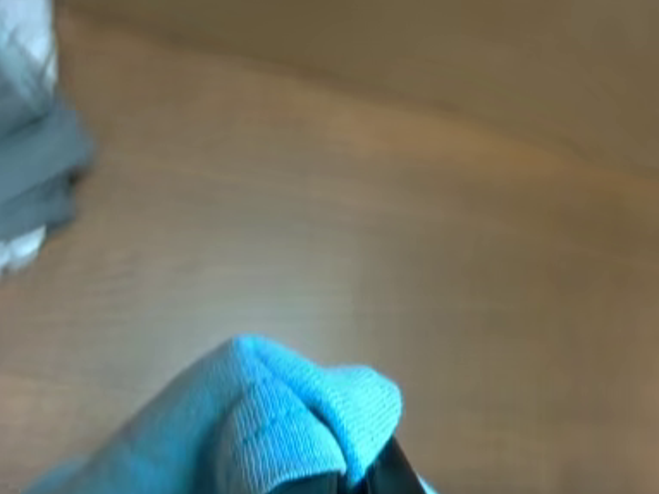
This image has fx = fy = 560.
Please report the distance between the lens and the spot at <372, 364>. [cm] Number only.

56.7

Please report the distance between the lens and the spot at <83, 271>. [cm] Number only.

51.0

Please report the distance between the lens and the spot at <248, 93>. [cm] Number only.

62.6

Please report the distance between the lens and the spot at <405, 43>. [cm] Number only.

59.1

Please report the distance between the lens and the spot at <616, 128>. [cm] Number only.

70.4

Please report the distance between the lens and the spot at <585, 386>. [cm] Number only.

64.2

